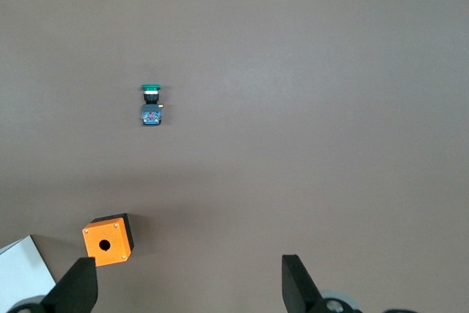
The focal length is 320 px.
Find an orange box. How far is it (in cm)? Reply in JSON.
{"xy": [108, 239], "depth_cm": 60.0}
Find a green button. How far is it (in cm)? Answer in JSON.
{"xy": [150, 104], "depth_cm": 61.6}
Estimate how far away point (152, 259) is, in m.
0.672
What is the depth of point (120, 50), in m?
0.629
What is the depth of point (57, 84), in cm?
63.6
